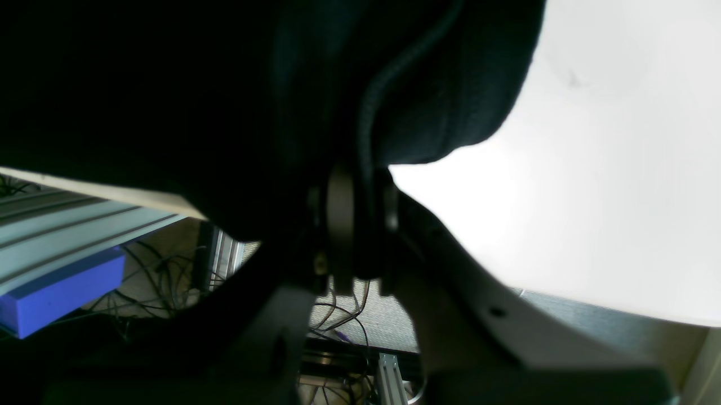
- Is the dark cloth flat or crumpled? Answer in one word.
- Crumpled
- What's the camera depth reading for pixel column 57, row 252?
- 28.5 cm
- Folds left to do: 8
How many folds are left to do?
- 8 folds
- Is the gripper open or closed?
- Closed on the cloth
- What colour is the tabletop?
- The tabletop is white.
